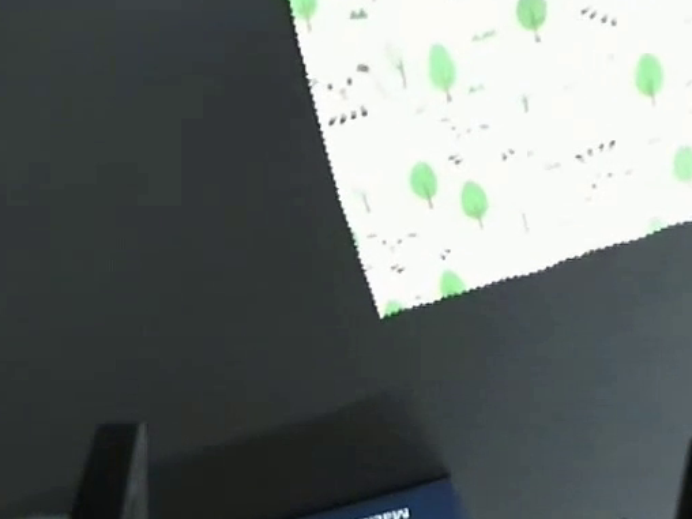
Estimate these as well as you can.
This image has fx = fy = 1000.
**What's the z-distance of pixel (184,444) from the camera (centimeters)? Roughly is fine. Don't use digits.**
fifty centimetres

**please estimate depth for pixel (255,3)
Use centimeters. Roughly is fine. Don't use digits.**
forty centimetres

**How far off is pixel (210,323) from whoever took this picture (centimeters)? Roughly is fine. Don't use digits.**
forty-six centimetres

